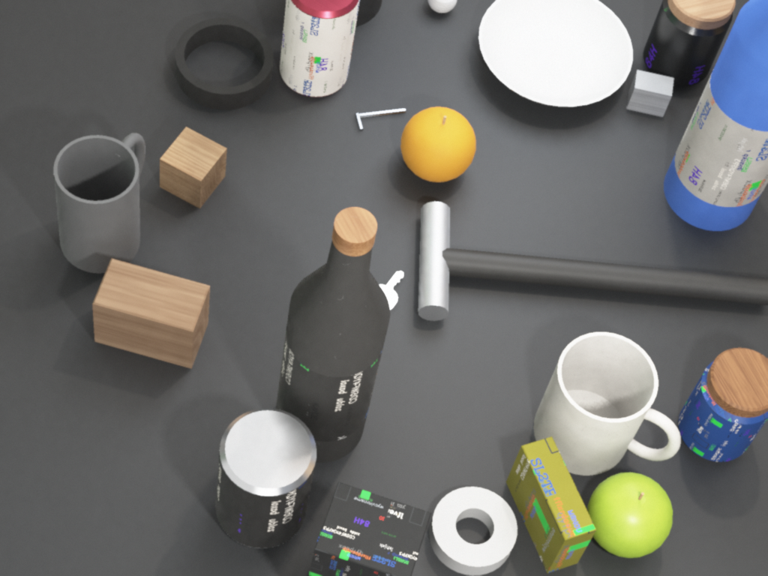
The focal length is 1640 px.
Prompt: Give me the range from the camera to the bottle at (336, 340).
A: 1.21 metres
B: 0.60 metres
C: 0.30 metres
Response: A: 1.21 metres

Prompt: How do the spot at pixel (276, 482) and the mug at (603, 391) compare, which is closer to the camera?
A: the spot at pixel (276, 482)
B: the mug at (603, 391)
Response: A: the spot at pixel (276, 482)

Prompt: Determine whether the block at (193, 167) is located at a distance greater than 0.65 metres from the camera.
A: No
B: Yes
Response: B: Yes

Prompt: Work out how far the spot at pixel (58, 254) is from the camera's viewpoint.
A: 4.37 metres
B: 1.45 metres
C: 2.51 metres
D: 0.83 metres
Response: B: 1.45 metres

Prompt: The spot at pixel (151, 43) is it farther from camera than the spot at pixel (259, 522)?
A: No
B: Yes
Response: B: Yes

